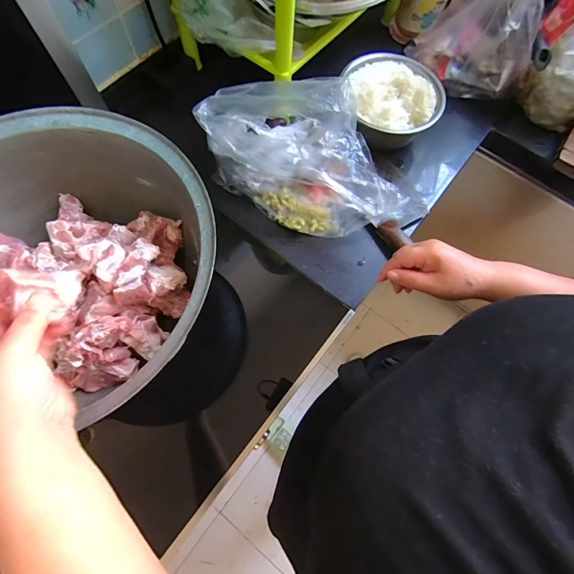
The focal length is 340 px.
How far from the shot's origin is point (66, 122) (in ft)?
1.275

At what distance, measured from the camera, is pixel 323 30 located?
0.560 metres

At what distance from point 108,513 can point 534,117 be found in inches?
35.28

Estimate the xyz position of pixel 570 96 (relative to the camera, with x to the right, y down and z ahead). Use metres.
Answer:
(0.514, -0.344, 0.608)

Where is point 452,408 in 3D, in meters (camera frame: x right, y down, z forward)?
(0.106, 0.078, 0.216)

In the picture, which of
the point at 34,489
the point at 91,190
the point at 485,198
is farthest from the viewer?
the point at 485,198

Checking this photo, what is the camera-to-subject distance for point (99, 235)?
442 mm

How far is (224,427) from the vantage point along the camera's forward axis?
96.4 centimetres

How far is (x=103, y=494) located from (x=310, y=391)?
3.479ft

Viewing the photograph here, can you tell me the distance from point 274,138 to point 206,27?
0.209 metres

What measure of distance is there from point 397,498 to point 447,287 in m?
0.253

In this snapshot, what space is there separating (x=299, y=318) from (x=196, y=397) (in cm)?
48.7

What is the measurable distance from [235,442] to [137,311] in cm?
69.9

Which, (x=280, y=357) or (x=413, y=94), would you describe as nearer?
(x=413, y=94)

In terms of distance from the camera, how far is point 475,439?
0.194 m

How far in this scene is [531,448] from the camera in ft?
0.585

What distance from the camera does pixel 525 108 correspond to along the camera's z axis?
0.668 m

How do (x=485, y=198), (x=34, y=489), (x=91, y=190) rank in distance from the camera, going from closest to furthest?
(x=34, y=489), (x=91, y=190), (x=485, y=198)

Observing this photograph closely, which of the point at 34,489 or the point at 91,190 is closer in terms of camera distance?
the point at 34,489

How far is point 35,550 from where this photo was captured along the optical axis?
0.202 metres

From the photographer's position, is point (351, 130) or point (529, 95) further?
point (529, 95)

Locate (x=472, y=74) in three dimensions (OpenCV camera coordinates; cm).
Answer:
(36.6, -41.9, 66.2)

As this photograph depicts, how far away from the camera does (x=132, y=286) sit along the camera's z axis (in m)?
0.369
